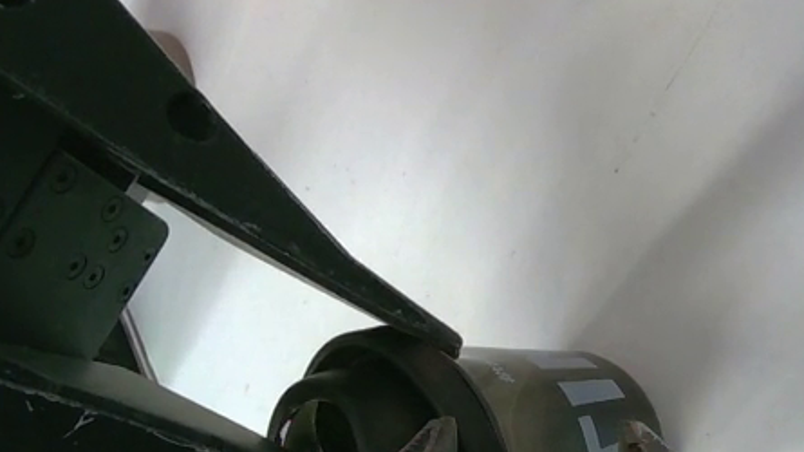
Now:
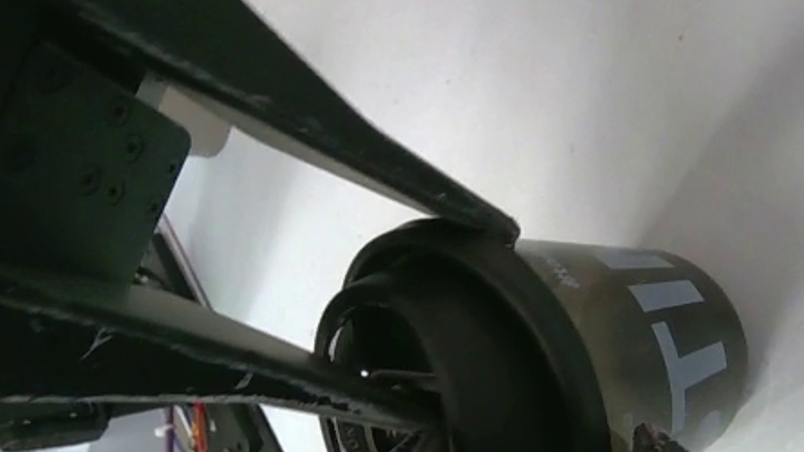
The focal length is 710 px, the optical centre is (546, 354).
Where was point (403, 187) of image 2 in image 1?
[365, 304]
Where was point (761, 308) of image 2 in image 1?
[671, 417]
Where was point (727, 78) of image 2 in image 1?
[654, 213]
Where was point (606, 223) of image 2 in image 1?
[540, 323]
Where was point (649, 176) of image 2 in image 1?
[581, 287]
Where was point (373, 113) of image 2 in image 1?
[329, 189]
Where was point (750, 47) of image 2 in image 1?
[676, 190]
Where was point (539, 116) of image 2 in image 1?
[486, 218]
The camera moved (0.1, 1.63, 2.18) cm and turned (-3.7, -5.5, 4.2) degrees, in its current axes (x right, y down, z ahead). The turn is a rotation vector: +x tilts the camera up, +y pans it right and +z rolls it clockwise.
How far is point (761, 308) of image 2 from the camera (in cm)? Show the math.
In image 1: (671, 417)
Lens distortion: small
With the camera's turn undone = (671, 417) rotated by (3.7, 5.5, -4.2) degrees = (745, 360)
Disparity in y = 360 - 308 = 52 px
Pixels from centre = 360 - 354 = 6 px
Depth = (focal length · move down - pixels from centre · move ahead) / disparity = (710 · 1.63 - 6 · 2.18) / 52 = (1157.3 - 13.08) / 52 = 1144.22 / 52 = 22.0 cm
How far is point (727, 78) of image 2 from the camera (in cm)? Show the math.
In image 1: (654, 213)
Lens distortion: small
With the camera's turn undone = (654, 213) rotated by (3.7, 5.5, -4.2) degrees = (714, 151)
Disparity in y = 151 - 78 = 73 px
Pixels from centre = 151 - 354 = -203 px
Depth = (focal length · move down - pixels from centre · move ahead) / disparity = (710 · 1.63 - (-203) · 2.18) / 73 = (1157.3 - (-442.54)) / 73 = 1599.84 / 73 = 21.9 cm
